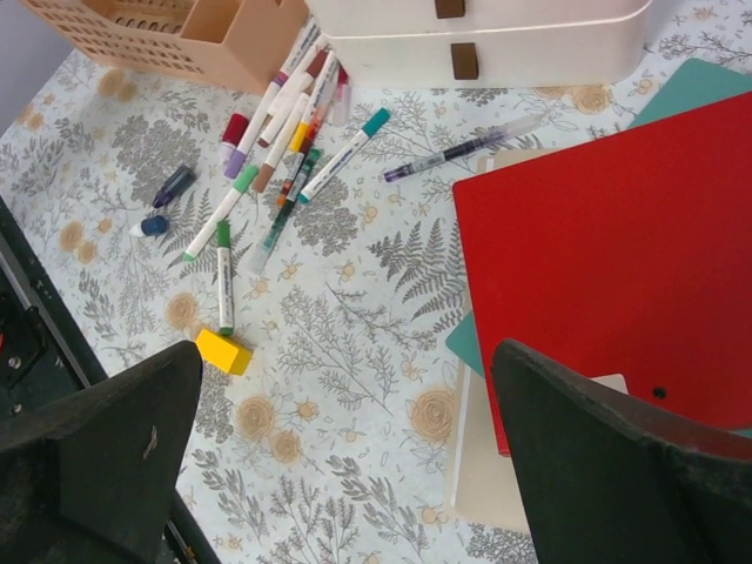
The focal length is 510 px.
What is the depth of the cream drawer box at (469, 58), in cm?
44.2
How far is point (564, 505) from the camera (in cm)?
10.0
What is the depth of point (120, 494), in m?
0.097
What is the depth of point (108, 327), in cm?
57.5
